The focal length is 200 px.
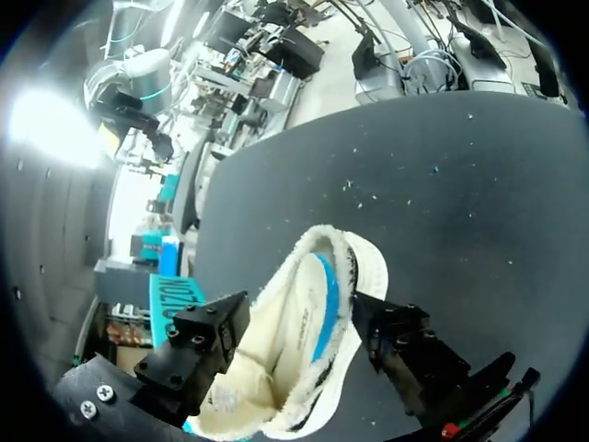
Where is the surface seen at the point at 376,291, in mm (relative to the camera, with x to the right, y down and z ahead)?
(58, 49, 135)

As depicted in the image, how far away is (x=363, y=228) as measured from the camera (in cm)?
16.6

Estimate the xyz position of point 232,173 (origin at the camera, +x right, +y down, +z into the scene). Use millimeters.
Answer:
(-168, -131, 448)

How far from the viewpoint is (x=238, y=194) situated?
384 mm

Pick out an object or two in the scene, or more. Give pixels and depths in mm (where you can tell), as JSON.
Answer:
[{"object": "shoe", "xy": [308, 312]}, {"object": "shoebox", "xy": [175, 296], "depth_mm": 400}]

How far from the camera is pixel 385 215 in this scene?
6.02 inches

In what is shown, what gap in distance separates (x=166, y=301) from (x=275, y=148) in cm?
41.4

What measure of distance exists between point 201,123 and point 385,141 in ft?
13.147

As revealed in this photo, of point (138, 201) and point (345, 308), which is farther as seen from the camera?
point (138, 201)

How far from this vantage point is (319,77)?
153.0cm

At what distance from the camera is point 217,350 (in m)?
0.060

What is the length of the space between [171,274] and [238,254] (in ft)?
3.917

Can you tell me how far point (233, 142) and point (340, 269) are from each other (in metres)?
3.238

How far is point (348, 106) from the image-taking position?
119.1 centimetres

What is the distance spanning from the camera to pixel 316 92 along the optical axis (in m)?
1.519

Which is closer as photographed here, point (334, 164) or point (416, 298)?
point (416, 298)

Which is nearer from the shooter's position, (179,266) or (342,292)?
(342,292)

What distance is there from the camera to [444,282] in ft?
0.352
